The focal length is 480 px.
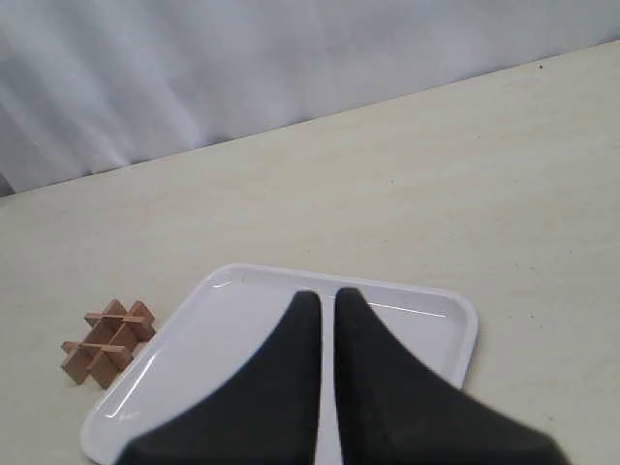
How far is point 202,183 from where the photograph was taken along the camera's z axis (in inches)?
25.36

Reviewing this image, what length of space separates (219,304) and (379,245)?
153mm

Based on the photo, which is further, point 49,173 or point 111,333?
point 49,173

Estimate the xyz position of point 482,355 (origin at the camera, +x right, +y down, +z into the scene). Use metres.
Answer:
(0.113, 0.092, 0.312)

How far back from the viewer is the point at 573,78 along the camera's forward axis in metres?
0.548

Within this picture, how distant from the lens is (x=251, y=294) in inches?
16.90

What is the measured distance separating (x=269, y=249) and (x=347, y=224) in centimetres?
8.1

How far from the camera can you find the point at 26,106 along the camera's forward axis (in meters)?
0.739

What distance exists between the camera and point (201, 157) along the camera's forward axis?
0.714 metres

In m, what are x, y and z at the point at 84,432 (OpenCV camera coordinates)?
(-0.162, 0.159, 0.349)

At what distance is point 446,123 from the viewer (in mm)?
561

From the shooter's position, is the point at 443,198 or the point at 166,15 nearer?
the point at 443,198

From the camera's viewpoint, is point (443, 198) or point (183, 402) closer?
point (183, 402)

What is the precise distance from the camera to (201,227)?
558 mm

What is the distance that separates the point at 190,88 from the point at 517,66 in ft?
1.457

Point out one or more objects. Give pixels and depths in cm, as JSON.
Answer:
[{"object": "puzzle", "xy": [107, 342], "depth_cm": 42.3}, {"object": "tray", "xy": [224, 321], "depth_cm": 40.9}]

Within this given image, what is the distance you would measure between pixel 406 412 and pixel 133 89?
724 mm

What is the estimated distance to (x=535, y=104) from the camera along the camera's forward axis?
0.533 metres
